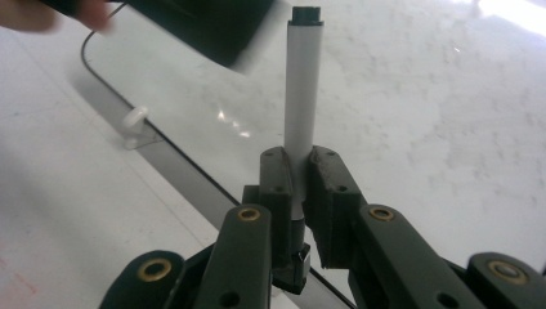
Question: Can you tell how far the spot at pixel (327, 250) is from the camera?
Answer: 8.0 centimetres

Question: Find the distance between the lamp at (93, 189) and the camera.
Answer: Can't see any lamp

